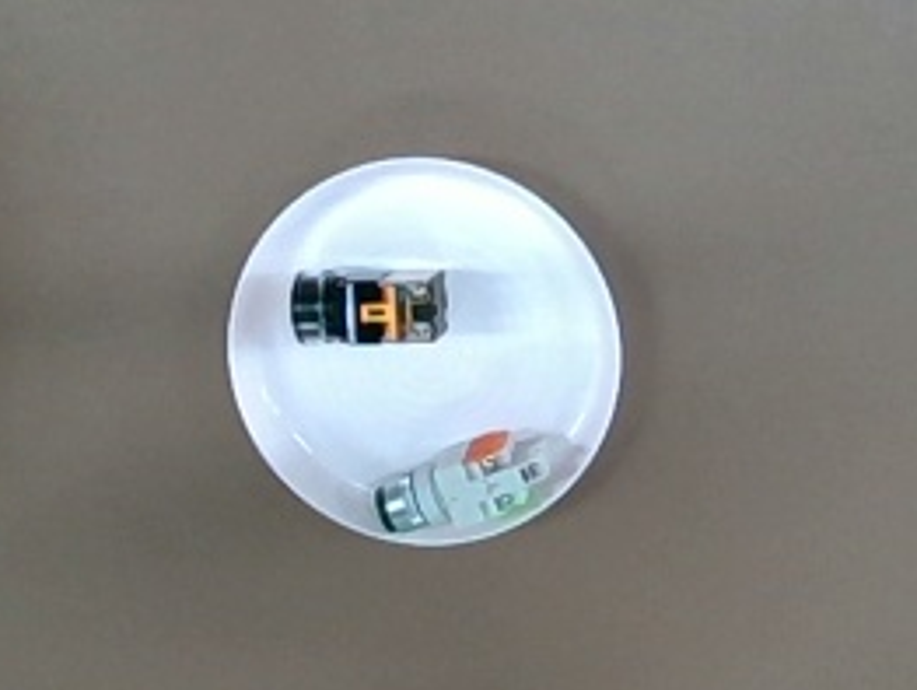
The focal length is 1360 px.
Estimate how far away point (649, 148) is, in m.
0.62
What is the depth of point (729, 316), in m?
0.63
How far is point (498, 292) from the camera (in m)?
0.64
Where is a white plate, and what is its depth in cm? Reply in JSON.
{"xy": [341, 415], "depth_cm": 65.0}
